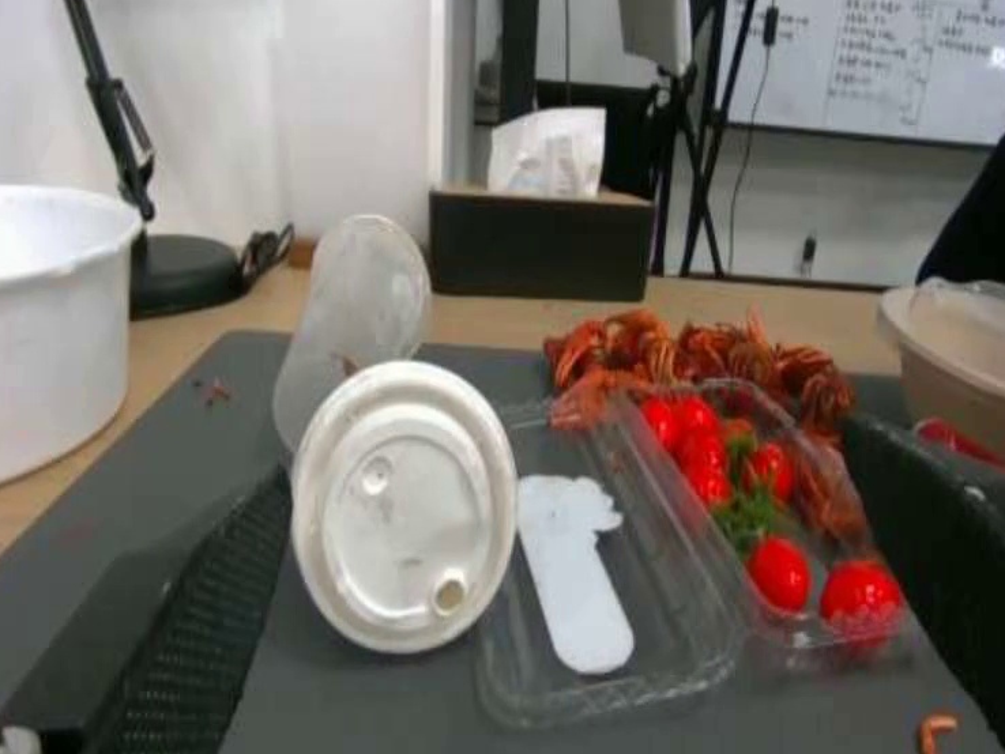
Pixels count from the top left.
What's the overall length of the box at (527, 245)?
A) 10 centimetres B) 22 centimetres
Answer: B
Looking at this photo, what's the depth of the box at (527, 245)?
A) 67 centimetres B) 33 centimetres
Answer: A
